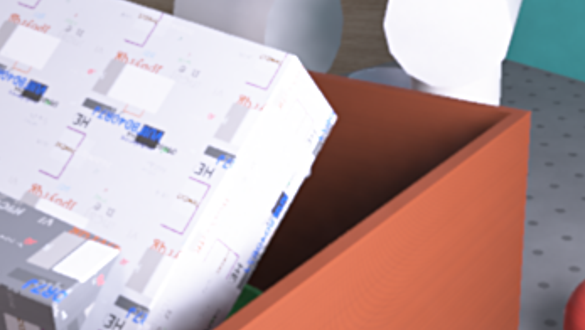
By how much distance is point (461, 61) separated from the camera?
0.648 m

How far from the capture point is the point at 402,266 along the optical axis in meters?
0.430

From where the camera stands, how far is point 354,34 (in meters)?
2.934

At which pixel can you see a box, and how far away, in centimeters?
(108, 143), 43.1 centimeters

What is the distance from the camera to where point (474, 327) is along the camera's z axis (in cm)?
51.9

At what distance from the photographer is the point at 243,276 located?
439 millimetres
